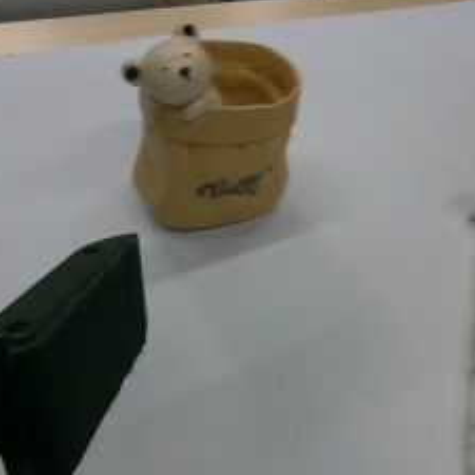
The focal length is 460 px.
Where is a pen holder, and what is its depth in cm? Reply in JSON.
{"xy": [212, 165], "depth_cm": 21.7}
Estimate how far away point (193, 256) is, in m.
0.23
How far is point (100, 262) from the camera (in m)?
0.08
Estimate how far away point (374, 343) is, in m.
0.22
